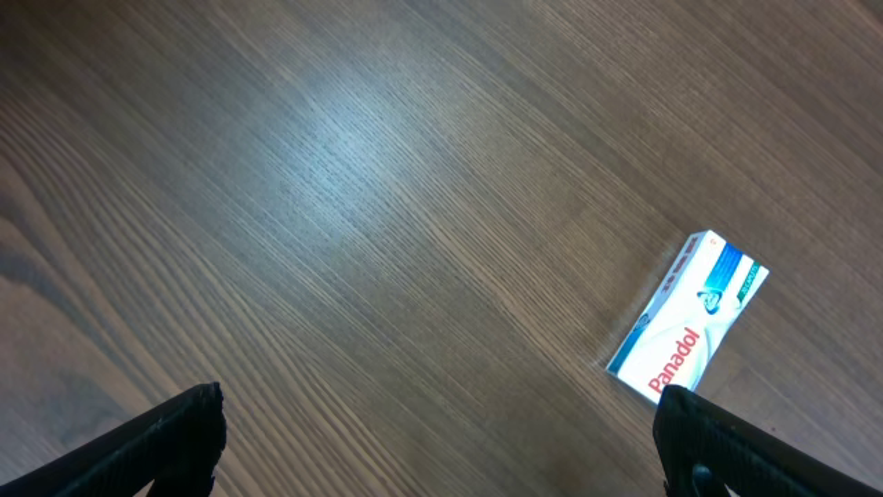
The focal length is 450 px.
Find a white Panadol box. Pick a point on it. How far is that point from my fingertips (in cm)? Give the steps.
Where the fingertips would meet: pixel (437, 407), depth ≈ 9.5 cm
White Panadol box: pixel (715, 276), depth ≈ 30.0 cm
Ahead = object depth - fingertip depth = 30.0 - 9.5 = 20.5 cm
Right of the fingertips ≈ 18.5 cm
Down from the fingertips ≈ -1.5 cm
Total distance = sqrt(ahead^2 + right^2 + down^2) = sqrt(20.5^2 + 18.5^2 + (-1.5)^2) = 27.7 cm
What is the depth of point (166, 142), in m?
0.319
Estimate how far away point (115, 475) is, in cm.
6.5
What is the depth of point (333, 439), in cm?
30.3
